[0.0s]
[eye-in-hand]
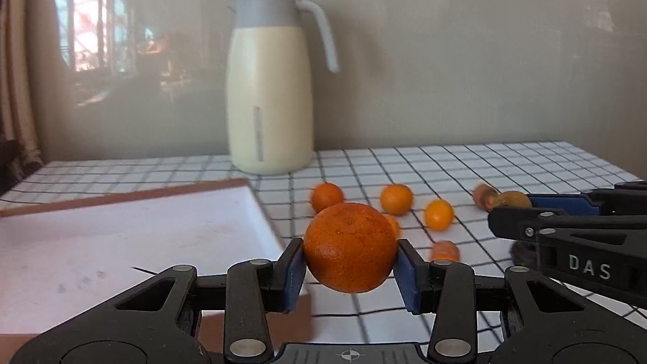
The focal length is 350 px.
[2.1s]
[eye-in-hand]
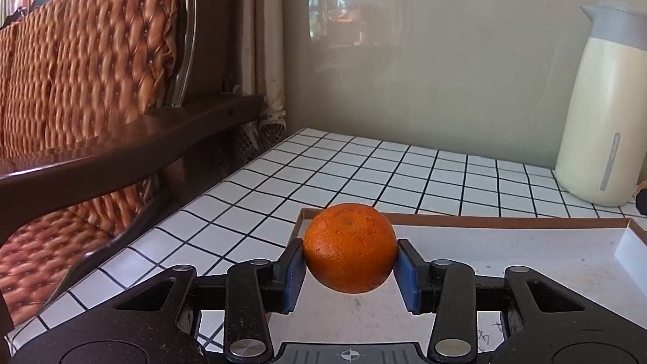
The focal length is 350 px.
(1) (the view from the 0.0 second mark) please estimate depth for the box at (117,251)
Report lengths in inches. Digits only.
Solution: 11.8
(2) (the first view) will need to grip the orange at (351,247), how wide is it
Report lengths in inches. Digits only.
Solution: 1.4
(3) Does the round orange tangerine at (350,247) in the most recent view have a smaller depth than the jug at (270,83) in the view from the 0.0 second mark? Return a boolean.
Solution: True
